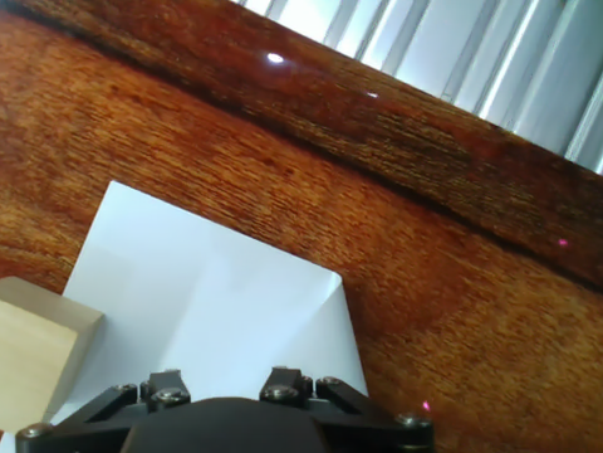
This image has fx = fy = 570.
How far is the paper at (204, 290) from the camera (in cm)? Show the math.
Actual size ~ 15.9 cm
Edge pixels: (79, 303), (339, 277)
Size in the image = sqrt((339 - 79)**2 + (303 - 277)**2) = 261 px
Distance = focal length * actual size / size in the image = 570 * 15.9 / 261 = 34.7 cm
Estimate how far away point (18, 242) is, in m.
0.345
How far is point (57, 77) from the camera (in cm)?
34.7
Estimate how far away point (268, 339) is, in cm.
34.4
